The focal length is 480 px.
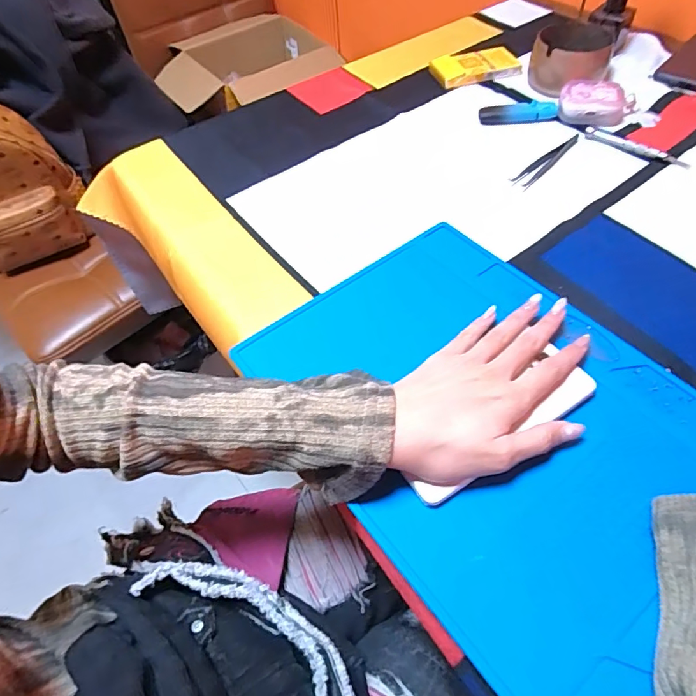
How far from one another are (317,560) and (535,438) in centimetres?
24.3

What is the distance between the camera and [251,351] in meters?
0.375

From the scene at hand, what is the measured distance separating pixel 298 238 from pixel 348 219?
86 millimetres

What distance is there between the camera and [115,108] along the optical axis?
103.1cm

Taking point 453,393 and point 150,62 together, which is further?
point 150,62

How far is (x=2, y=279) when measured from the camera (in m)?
0.904

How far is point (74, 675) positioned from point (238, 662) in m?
0.101

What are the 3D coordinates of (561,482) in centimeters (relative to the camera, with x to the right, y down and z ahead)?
(13.0, 8.2, 29.5)

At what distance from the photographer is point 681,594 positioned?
244mm

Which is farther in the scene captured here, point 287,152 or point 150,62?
point 150,62

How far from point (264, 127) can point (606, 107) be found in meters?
0.378

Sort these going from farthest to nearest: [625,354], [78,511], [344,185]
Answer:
[78,511] > [344,185] > [625,354]

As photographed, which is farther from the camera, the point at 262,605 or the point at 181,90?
the point at 181,90

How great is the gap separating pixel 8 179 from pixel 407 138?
64.5cm

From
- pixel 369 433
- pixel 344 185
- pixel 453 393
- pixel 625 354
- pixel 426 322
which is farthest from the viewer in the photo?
pixel 344 185

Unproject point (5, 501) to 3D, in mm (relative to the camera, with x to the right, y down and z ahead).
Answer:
(-800, 358, 1127)

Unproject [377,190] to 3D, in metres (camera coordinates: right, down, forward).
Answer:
(0.046, -0.243, 0.743)

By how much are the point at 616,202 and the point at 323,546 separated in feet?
1.363

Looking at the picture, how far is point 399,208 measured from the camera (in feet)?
2.494

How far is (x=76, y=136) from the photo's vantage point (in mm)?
876

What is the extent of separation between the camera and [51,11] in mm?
844

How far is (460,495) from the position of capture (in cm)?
29.3

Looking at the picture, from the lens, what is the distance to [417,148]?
700 mm
